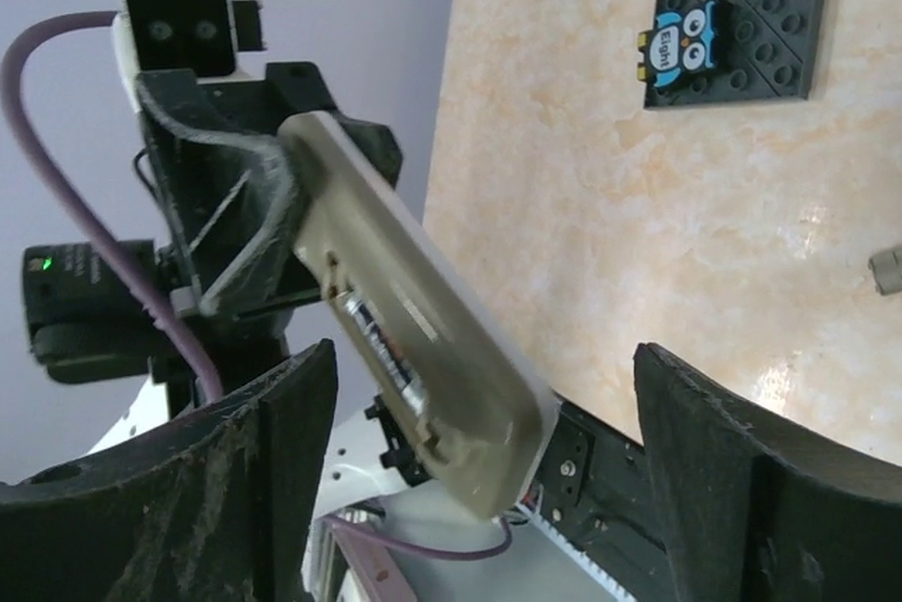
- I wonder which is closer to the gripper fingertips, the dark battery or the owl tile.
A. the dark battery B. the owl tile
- A
